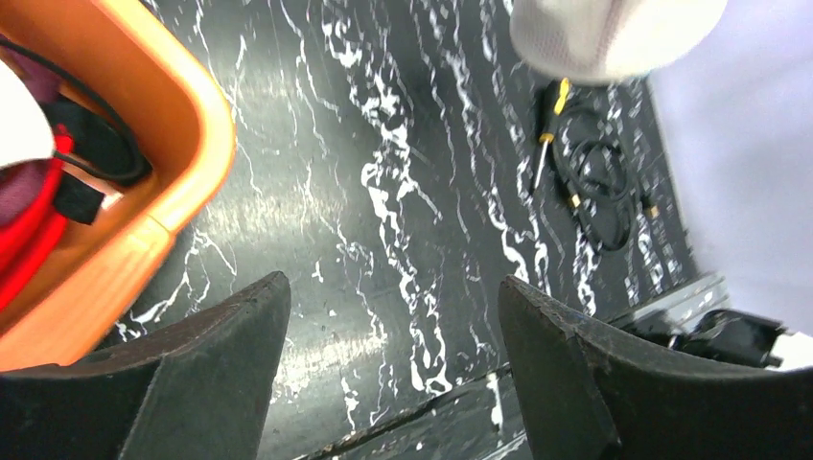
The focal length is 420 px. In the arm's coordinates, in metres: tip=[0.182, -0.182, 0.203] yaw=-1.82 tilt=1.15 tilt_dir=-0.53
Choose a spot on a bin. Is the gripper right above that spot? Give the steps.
Bin: pixel (103, 37)
Where the gripper would land: (263, 300)
Gap right in the picture ≈ -0.107 m
Gap up in the picture ≈ 0.123 m
Picture right, in the arm's axes = (cos(yaw), sin(yaw)) = (cos(-1.82), sin(-1.82)) = (-0.247, -0.969)
Picture up, in the arm's axes = (-sin(yaw), cos(yaw)) = (0.969, -0.247)
Move = gap right × picture right + gap up × picture up = -0.107 × (-0.247, -0.969) + 0.123 × (0.969, -0.247) = (0.146, 0.073) m
New position = tip + move = (0.182, -0.182) + (0.146, 0.073) = (0.328, -0.109) m
Distance to move = √(0.146² + 0.073²) = 0.163 m
Lined up (within 0.02 m)? 0.163 ≥ 0.02, so no
